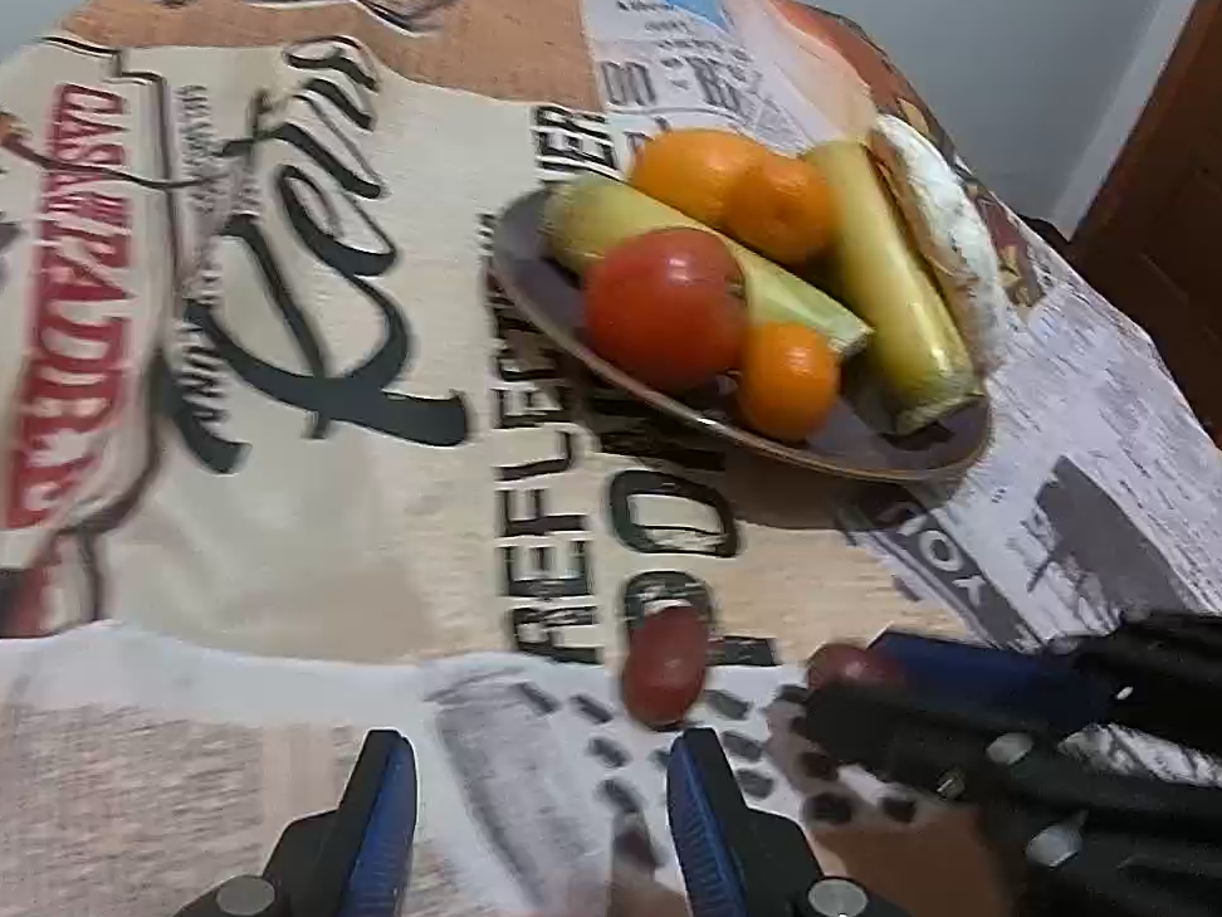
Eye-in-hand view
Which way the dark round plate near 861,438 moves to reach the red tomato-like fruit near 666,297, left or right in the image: left.
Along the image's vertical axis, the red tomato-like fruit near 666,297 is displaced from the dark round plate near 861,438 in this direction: up.
